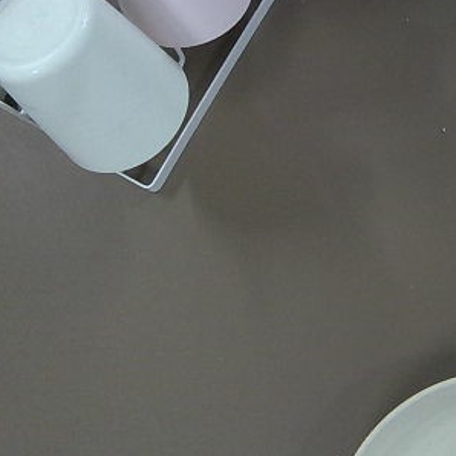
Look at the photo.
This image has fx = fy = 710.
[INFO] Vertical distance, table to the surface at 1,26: 160mm
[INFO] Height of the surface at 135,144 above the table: 102mm
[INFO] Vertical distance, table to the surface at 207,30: 93mm
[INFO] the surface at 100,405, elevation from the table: 0mm
